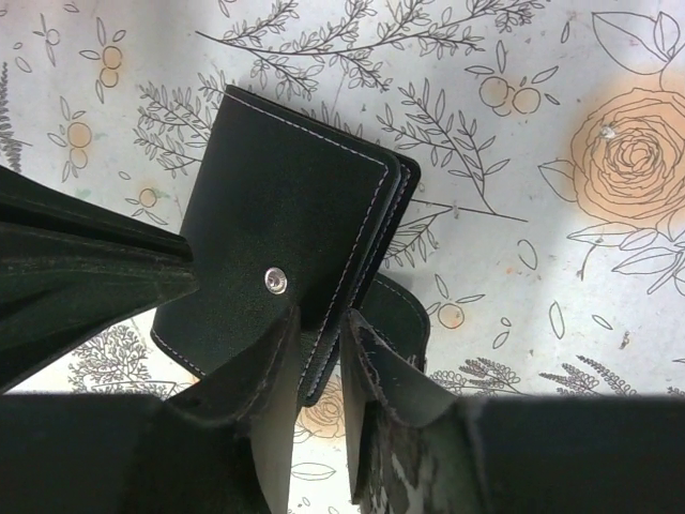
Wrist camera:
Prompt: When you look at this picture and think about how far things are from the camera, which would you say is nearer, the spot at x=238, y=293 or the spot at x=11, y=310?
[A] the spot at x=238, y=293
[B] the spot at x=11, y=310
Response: B

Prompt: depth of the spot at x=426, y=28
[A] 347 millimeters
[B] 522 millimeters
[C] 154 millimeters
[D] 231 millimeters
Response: C

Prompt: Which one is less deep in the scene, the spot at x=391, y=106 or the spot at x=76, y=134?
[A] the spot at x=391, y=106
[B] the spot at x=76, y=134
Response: A

